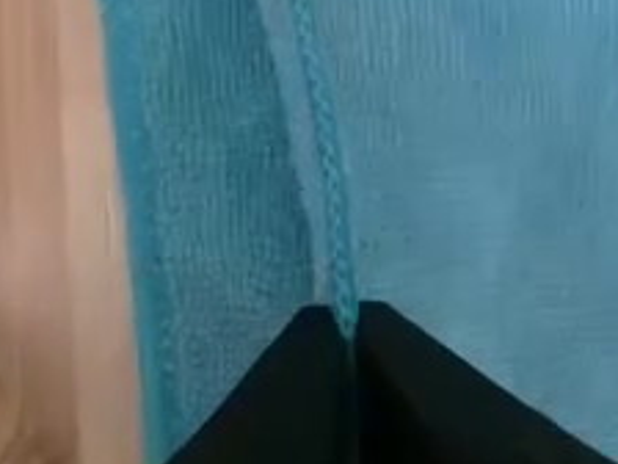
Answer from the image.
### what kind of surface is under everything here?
light wood-look surface

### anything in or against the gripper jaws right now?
the stitched edge of a cloth

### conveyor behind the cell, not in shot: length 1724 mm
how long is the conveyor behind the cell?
1724 mm

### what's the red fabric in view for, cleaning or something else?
The fabric in view is blue, not red, and its use isn't clear from the photo.

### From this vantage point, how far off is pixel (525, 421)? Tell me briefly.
Depth: 7.5 centimeters.

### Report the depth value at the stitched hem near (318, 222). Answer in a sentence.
It's 13.4 centimeters away.

